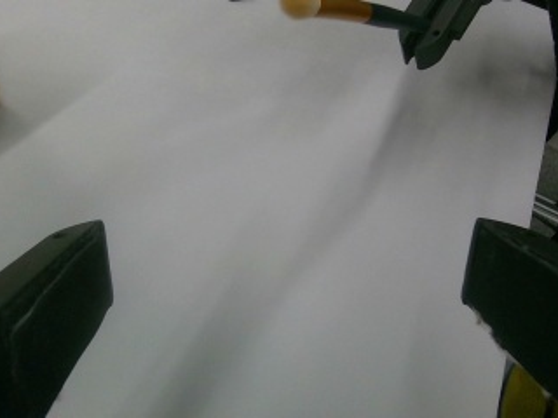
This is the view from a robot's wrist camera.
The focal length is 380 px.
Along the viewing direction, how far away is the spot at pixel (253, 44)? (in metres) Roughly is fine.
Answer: The spot at pixel (253, 44) sits about 0.30 m away.
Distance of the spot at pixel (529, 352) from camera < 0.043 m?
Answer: No
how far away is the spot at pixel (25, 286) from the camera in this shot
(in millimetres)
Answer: Depth: 60 mm.
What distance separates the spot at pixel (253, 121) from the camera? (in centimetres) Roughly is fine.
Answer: I'd say 25 cm.
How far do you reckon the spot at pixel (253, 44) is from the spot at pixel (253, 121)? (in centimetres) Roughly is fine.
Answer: Somewhere around 9 cm.
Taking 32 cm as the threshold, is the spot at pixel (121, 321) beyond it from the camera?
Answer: No
